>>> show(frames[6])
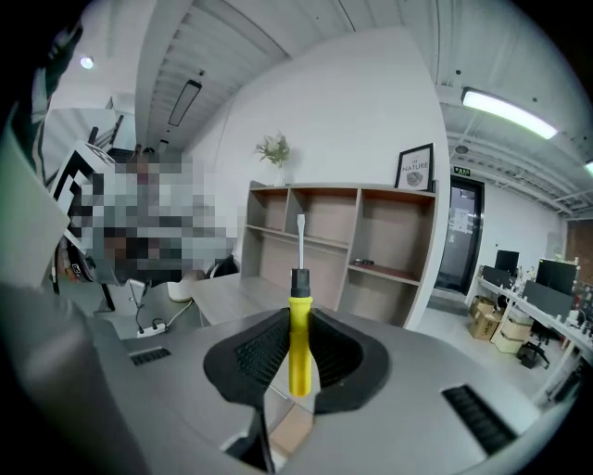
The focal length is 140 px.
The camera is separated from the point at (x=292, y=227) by 68.6 centimeters.
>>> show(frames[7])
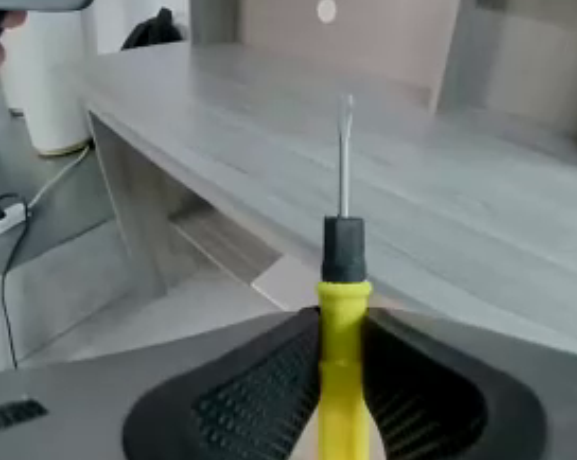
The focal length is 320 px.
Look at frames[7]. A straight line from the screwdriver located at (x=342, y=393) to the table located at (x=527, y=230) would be 21.8 centimeters long.
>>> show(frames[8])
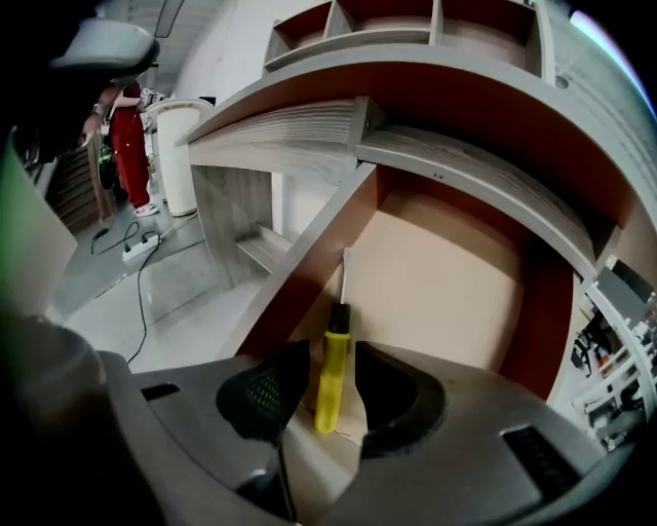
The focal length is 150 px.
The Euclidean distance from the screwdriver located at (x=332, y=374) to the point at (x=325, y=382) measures 0.8 centimeters.
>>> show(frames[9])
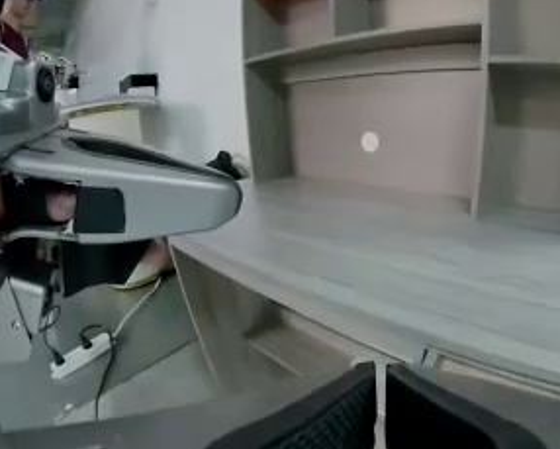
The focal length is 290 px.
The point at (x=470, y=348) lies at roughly 19.0 centimeters from the camera.
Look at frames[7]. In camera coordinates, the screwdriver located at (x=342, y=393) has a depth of 11.8 centimeters.
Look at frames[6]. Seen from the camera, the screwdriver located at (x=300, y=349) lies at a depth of 10.0 centimeters.
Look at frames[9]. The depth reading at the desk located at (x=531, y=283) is 24.2 centimeters.
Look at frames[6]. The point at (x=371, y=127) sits 53.2 centimeters from the camera.
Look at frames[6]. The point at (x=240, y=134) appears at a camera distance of 113.4 centimeters.
